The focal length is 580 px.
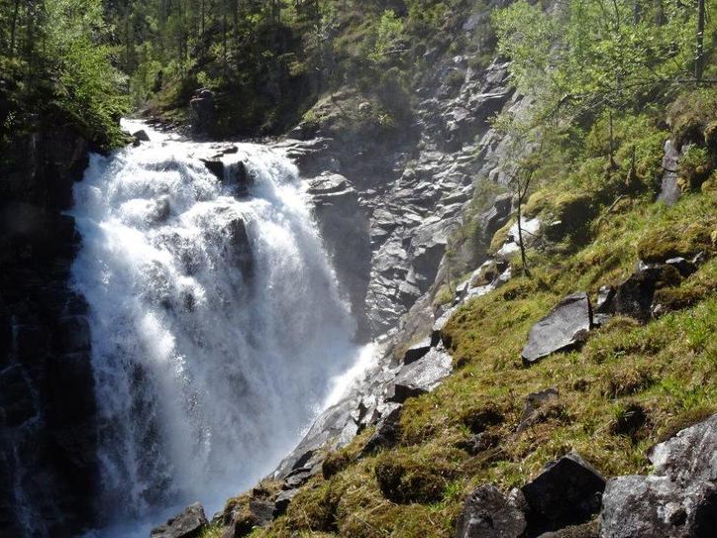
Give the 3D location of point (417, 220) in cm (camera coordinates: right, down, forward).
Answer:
(390, -322, 3771)

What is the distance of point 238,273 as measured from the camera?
106 feet

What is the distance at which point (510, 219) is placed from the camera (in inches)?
867

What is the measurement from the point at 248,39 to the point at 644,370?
197ft

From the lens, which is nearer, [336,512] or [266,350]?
[336,512]

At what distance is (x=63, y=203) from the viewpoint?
29110mm

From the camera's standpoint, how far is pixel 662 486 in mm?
4807

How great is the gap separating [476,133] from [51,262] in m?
27.3

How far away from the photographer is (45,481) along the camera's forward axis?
23.4 m

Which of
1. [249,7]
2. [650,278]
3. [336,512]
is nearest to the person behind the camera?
[336,512]

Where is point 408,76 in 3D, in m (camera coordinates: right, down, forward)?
(4.37, -16.71, 49.47)

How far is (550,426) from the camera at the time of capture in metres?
7.88

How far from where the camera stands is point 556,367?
33.0 feet

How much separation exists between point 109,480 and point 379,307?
56.2ft

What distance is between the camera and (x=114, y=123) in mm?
35900

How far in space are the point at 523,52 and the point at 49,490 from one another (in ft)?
90.3

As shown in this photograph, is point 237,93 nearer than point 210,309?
No

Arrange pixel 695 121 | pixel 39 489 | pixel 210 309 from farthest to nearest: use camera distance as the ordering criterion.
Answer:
pixel 210 309 > pixel 39 489 > pixel 695 121

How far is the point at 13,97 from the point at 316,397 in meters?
19.8

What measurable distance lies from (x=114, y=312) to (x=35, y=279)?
11.7 ft

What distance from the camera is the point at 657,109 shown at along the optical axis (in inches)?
761

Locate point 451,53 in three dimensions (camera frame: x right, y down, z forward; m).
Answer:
(8.02, -18.68, 48.98)

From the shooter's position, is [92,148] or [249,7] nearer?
[92,148]
